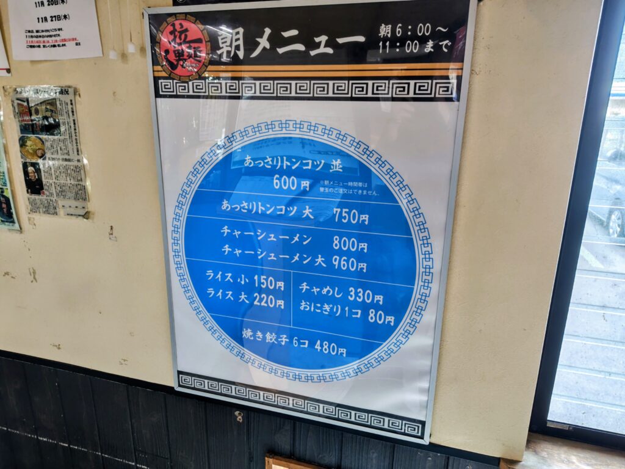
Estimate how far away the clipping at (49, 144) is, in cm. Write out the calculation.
Opposite edges: (41, 86), (58, 215)
True span ~ 30.1 cm
Span in the image = sqrt((58 - 41)**2 + (215 - 86)**2) = 130 px
Focal length ~ 420 px
Distance = focal length * true span / span in the image = 420 * 30.1 / 130 = 97.2 cm
